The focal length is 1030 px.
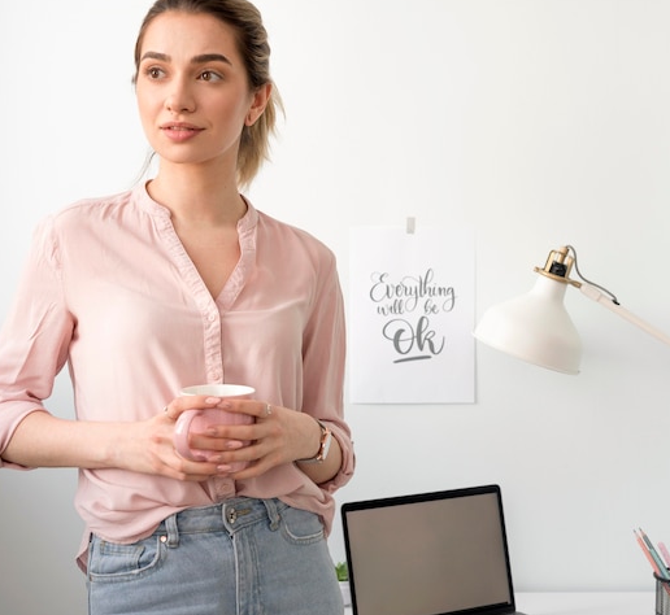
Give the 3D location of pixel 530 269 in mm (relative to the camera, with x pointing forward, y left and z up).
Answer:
(1740, -331, 65)

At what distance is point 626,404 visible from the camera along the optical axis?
1.75m

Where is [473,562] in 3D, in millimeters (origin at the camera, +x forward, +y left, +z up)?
(1598, -216, -399)

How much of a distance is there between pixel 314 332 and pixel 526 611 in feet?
2.33

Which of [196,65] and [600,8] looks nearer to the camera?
[196,65]

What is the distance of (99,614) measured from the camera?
1.00m

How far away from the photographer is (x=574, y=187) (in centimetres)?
173

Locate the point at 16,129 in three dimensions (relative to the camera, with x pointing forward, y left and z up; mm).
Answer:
(1713, 526, 294)

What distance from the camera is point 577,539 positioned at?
176 cm

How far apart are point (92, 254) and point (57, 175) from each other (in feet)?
2.41

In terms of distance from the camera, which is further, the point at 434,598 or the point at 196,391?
the point at 434,598

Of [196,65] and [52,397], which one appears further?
[52,397]

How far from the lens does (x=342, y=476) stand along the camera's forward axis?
1164 millimetres

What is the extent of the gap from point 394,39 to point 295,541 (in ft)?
3.16

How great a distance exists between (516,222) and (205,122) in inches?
31.1

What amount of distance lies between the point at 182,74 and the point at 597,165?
2.93 ft

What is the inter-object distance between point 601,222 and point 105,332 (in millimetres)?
1004

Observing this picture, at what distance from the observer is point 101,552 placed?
1011mm

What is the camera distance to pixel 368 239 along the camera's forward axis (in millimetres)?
1729

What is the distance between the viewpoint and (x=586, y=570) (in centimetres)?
176

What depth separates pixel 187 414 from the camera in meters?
0.93
